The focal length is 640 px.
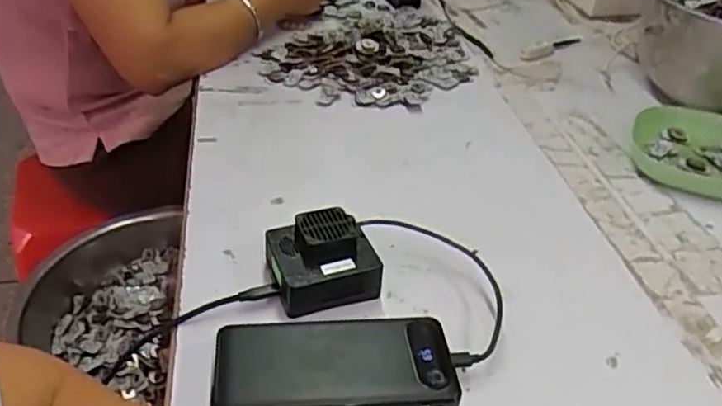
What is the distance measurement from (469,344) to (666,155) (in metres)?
0.383

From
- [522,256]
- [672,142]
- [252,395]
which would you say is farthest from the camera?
[672,142]

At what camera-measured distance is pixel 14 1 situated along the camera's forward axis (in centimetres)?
79.5

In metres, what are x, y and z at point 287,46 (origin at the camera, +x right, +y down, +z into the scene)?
(-0.100, -0.212, 0.873)

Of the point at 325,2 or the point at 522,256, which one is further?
the point at 325,2

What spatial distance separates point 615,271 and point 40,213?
86.4 centimetres

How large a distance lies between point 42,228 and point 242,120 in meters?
0.505

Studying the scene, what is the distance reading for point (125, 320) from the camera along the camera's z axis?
0.812 meters

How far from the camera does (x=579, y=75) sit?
0.881 meters

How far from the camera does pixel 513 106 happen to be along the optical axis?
31.41 inches

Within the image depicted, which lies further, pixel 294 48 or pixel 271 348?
pixel 294 48

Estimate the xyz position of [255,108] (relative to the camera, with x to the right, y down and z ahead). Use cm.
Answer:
(-12.4, -11.1, 74.9)

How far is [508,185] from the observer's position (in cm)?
65.5

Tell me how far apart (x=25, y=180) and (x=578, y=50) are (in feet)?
2.852

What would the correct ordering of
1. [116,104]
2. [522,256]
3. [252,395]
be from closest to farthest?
[252,395], [522,256], [116,104]

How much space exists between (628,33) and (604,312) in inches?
22.78

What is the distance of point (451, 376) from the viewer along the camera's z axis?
1.389 ft

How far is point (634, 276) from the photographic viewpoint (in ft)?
1.823

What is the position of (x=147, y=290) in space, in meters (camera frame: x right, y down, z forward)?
(-0.285, 0.117, 0.837)

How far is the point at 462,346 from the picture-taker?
45.4 centimetres

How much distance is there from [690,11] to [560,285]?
0.427m

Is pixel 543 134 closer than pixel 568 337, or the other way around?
pixel 568 337

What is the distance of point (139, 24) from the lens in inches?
31.17
